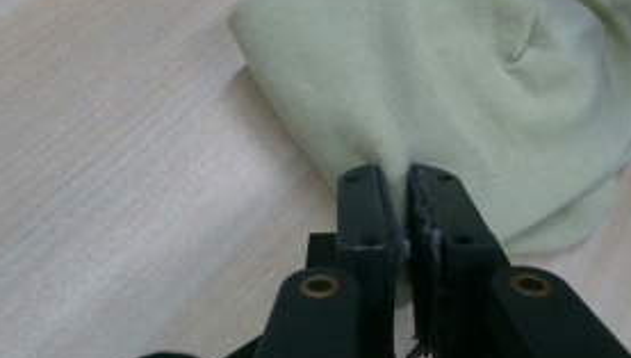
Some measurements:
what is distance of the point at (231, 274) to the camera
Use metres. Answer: 0.113
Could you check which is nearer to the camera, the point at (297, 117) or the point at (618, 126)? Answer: point at (297, 117)
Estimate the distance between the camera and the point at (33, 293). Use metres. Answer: 0.107
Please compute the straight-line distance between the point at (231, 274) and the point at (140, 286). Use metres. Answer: 0.019
